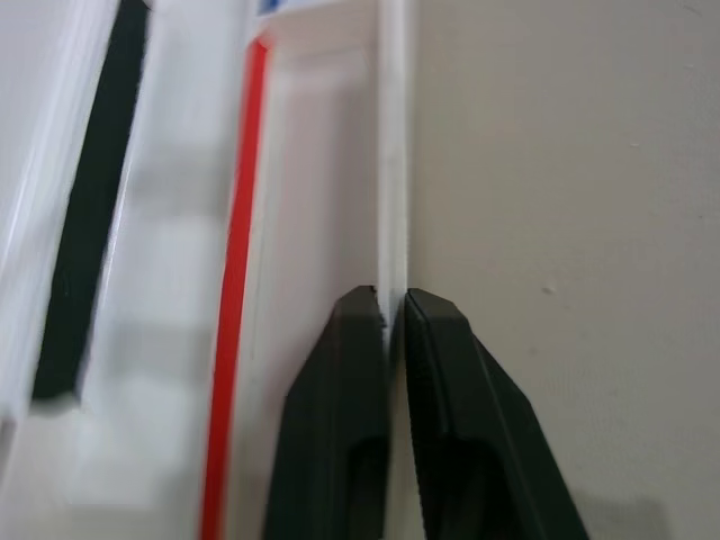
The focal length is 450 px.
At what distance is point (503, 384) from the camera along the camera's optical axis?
6.8cm

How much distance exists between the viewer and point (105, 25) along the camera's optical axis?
0.126 m

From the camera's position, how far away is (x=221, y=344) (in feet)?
0.359

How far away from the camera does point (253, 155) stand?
0.121m

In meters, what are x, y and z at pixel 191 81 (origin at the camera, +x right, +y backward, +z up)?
(-0.049, -0.129, 0.056)

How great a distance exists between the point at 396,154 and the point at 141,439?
0.307 ft

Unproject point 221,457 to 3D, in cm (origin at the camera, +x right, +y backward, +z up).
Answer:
(-3.2, -10.0, -4.2)

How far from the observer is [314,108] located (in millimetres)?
121

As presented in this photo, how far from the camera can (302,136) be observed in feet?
0.389

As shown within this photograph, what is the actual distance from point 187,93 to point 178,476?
103 millimetres

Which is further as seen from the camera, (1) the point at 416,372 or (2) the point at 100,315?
(2) the point at 100,315

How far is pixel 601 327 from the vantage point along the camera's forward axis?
0.317ft

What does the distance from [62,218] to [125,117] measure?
0.033 meters

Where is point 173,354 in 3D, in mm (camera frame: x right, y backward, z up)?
(-48, -113, -21)

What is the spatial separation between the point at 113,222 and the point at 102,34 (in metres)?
0.055

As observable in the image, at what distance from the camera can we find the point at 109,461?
0.360ft

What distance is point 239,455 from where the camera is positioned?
0.100 m

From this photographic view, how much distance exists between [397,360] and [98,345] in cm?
8.0

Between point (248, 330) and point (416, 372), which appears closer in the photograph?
point (416, 372)

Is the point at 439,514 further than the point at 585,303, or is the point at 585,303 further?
the point at 585,303
